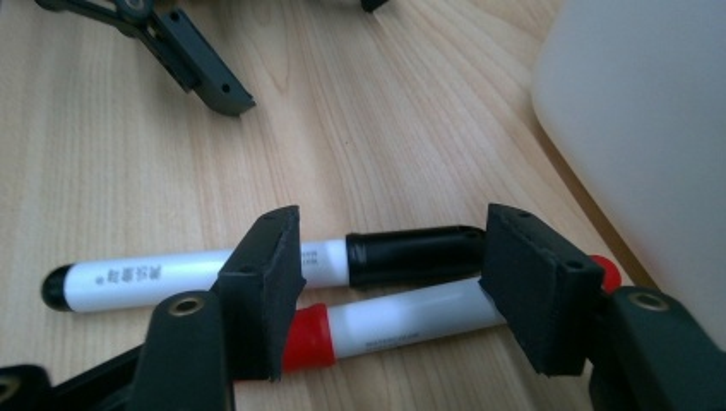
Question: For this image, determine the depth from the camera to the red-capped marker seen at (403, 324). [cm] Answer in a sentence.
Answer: The red-capped marker seen at (403, 324) sits 10.7 centimetres from the camera.

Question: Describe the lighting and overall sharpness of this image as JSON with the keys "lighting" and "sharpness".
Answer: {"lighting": "soft and somewhat dim", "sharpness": "slightly soft"}

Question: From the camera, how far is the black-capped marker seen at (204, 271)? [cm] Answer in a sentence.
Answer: The distance from the camera to the black-capped marker seen at (204, 271) comes out to 9.6 centimetres.

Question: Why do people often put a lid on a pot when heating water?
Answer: A lid keeps heat in, so the water boils sooner.

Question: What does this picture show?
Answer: A dark two-fingered gripper is held over two markers lying on a light wood-grain surface, with part of a smooth whitish object at the right.

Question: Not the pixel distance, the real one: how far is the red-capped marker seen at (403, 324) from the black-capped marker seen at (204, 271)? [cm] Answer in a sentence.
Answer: The Euclidean distance from the red-capped marker seen at (403, 324) to the black-capped marker seen at (204, 271) measures 5.6 centimetres.

